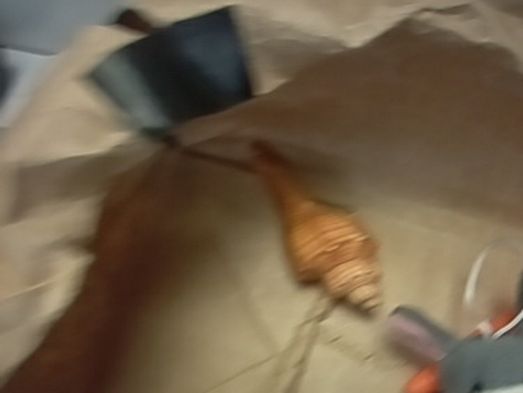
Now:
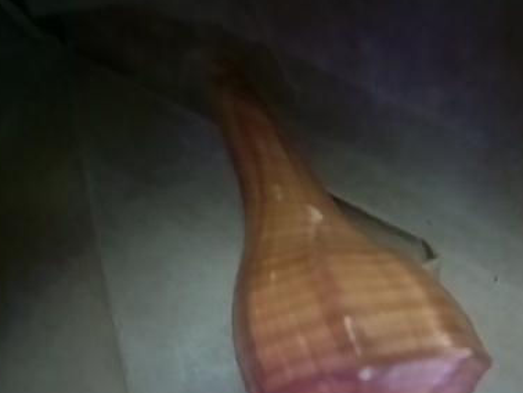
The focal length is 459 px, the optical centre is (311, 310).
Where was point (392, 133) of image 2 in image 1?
[331, 165]
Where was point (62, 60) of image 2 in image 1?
[180, 158]
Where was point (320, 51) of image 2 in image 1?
[295, 139]
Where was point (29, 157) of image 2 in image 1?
[178, 203]
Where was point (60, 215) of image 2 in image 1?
[198, 226]
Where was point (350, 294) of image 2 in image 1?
[324, 226]
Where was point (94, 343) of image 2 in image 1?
[226, 275]
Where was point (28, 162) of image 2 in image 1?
[178, 206]
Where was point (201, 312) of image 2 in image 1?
[267, 253]
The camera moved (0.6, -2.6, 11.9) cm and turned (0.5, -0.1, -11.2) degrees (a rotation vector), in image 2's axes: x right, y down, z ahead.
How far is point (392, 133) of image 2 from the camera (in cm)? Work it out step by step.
Match in image 1: (331, 165)
Lens distortion: small
With the camera's turn undone = (331, 165) rotated by (-0.5, 0.1, 11.2) degrees = (359, 176)
Parallax in y = 176 - 133 = 43 px
Pixels from centre = 176 - 310 = -134 px
Depth = (focal length × move down - pixels from centre × move ahead) / parallax = (459 × (-2.6) - (-134) × 11.9) / 43 = (-1193.4 - (-1594.6)) / 43 = 401.2 / 43 = 9.3 cm
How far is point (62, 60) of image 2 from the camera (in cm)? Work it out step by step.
Match in image 1: (180, 158)
Lens distortion: too large to triangulate
Depth by eye ≈ 9.0 cm
